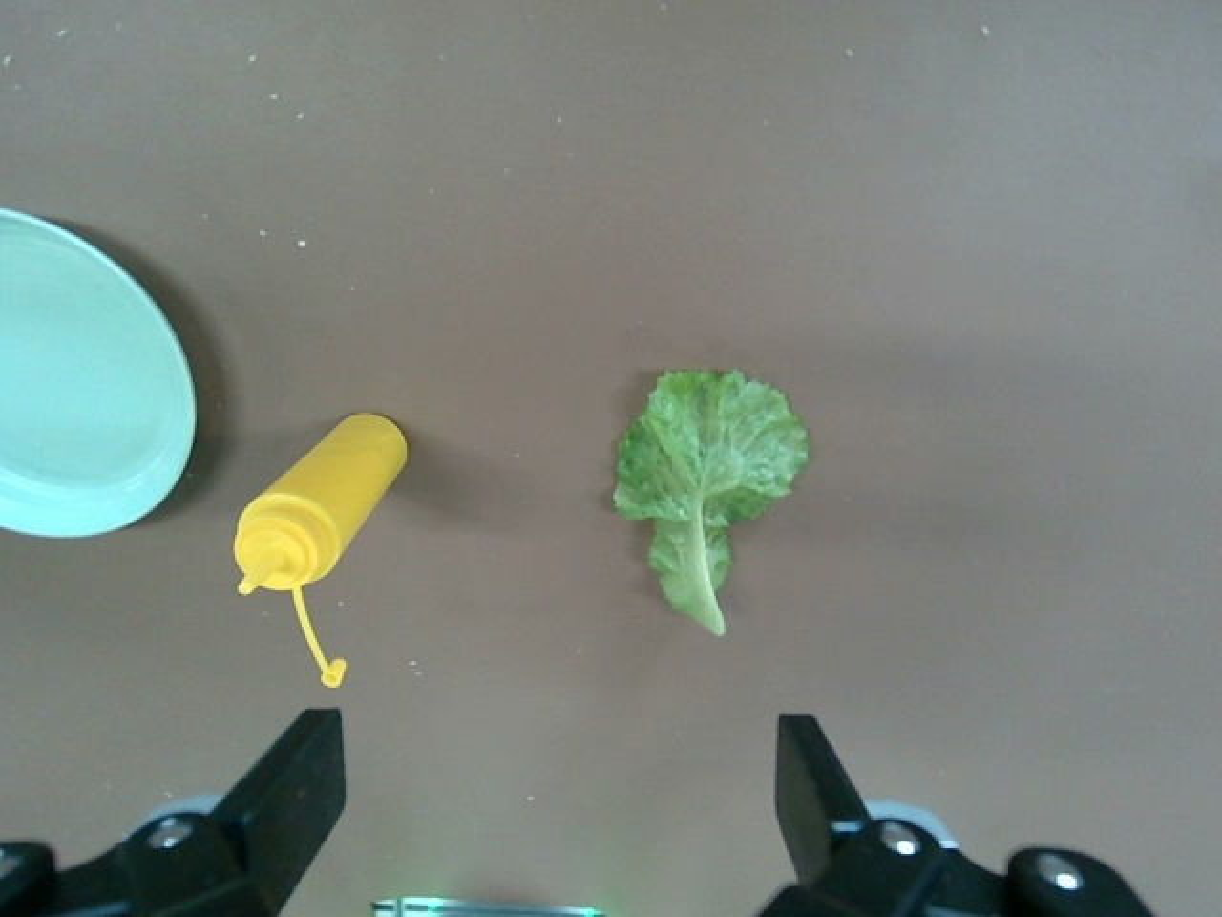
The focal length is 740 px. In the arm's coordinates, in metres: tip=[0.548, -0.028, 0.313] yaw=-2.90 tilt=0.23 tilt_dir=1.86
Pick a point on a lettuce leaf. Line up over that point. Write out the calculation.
Lettuce leaf: pixel (718, 447)
Where the gripper would land: (585, 386)
Gap right in the picture ≈ 0.081 m
Gap up in the picture ≈ -0.036 m
Picture right, in the arm's axes = (cos(yaw), sin(yaw)) = (cos(-2.90), sin(-2.90)) = (-0.971, -0.239)
Picture up, in the arm's axes = (-sin(yaw), cos(yaw)) = (0.239, -0.971)
Move = gap right × picture right + gap up × picture up = 0.081 × (-0.971, -0.239) + (-0.036) × (0.239, -0.971) = (-0.087, 0.016) m
Goal = tip + move = (0.548, -0.028) + (-0.087, 0.016) = (0.461, -0.012) m
Length of the move = √((-0.087)² + 0.016²) = 0.088 m
Lined up already (within 0.02 m)? 0.088 ≥ 0.02, so no
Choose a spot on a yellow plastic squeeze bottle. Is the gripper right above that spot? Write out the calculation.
Yellow plastic squeeze bottle: pixel (294, 530)
Where the gripper would land: (585, 386)
Gap right in the picture ≈ -0.127 m
Gap up in the picture ≈ -0.024 m
Picture right, in the arm's axes = (cos(yaw), sin(yaw)) = (cos(-2.90), sin(-2.90)) = (-0.971, -0.239)
Picture up, in the arm's axes = (-sin(yaw), cos(yaw)) = (0.239, -0.971)
Move = gap right × picture right + gap up × picture up = -0.127 × (-0.971, -0.239) + (-0.024) × (0.239, -0.971) = (0.118, 0.054) m
Goal = tip + move = (0.548, -0.028) + (0.118, 0.054) = (0.666, 0.026) m
Length of the move = √(0.118² + 0.054²) = 0.130 m
Lined up (within 0.02 m)? 0.130 ≥ 0.02, so no
